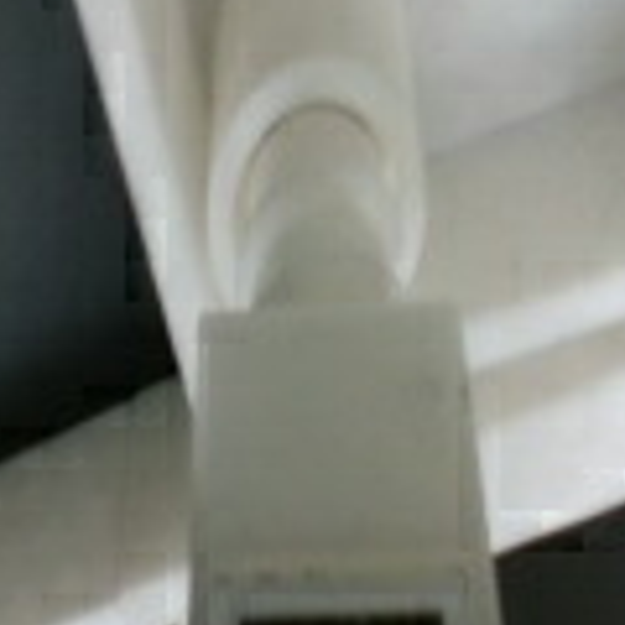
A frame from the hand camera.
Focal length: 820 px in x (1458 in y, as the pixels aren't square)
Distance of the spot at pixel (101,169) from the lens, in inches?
6.1

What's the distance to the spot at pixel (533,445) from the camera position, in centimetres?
15.0

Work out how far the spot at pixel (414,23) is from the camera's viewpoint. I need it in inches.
5.7

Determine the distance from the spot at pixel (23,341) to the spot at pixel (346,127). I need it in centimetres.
9.1

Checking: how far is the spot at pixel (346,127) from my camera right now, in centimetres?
10.6

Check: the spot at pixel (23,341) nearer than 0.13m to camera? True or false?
False

